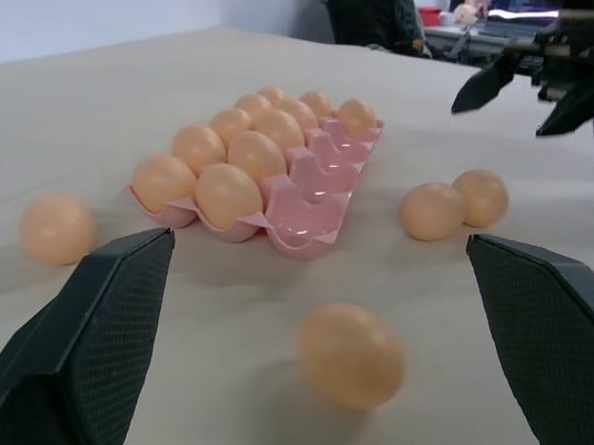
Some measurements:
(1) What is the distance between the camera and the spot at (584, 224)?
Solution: 33.5 centimetres
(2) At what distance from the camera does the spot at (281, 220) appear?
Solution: 26.3 centimetres
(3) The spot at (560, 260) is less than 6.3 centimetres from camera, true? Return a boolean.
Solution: False
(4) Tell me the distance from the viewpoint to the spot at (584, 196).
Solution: 37.8 centimetres
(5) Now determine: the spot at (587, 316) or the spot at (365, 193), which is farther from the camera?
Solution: The spot at (365, 193)
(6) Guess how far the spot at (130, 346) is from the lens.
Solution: 7.5 centimetres
